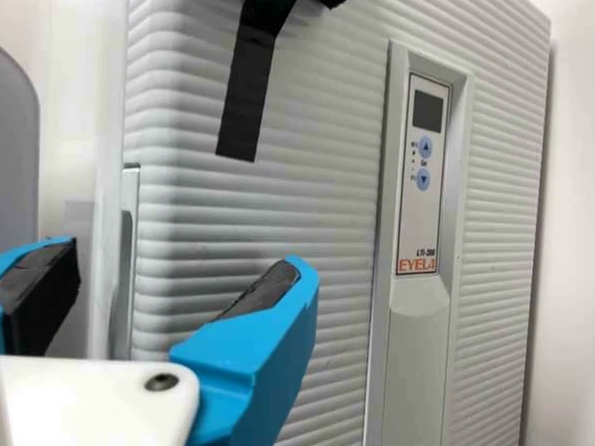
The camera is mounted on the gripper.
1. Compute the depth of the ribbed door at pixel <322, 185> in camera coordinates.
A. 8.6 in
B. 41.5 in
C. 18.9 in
A.
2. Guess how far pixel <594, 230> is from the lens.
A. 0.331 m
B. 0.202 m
A.
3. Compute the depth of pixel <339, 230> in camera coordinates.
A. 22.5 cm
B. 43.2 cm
A.
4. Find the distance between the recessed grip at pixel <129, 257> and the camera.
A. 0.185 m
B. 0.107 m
A.
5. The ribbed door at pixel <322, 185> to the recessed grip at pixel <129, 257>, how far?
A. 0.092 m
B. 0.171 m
A.
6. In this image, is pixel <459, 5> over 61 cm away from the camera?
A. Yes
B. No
B.
